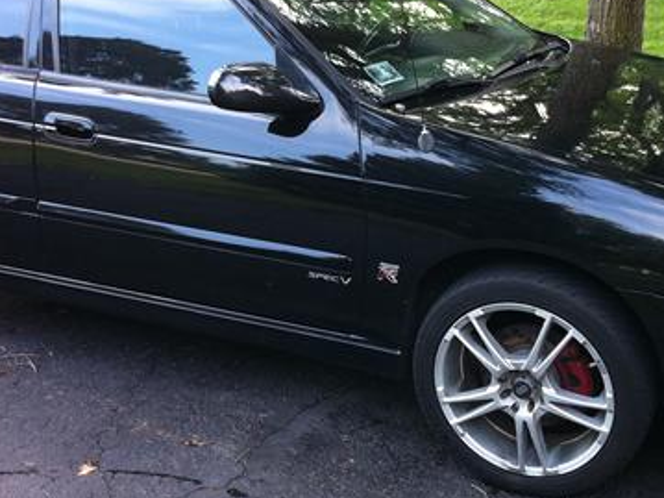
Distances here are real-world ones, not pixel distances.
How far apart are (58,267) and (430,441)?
1.52 m

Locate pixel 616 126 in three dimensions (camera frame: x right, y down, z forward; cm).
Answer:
(91, -39, 350)

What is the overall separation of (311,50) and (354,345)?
97 centimetres

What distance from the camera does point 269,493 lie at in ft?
11.3

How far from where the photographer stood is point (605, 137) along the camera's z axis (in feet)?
11.1

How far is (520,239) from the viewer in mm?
3197

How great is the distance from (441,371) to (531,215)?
59 centimetres

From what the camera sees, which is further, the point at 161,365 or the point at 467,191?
the point at 161,365

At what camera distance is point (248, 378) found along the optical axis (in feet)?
13.7

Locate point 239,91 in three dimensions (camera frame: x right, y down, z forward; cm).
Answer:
(-29, -49, 341)

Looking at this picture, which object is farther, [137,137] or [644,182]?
[137,137]

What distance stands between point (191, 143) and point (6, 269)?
1.08 meters

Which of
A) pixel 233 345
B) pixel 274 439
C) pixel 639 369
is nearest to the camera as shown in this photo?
pixel 639 369

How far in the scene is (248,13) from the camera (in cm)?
368

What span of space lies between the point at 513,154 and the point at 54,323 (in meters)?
2.36

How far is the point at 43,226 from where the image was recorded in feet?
13.4

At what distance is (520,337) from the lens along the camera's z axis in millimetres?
3353

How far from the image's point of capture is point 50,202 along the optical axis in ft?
13.2

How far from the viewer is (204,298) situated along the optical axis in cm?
383

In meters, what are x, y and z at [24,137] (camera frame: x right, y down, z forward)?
(-1.13, -0.41, 4.02)

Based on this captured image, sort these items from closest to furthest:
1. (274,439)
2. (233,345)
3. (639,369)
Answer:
(639,369), (274,439), (233,345)

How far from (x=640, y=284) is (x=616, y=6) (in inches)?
166

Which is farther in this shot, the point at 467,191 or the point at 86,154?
the point at 86,154
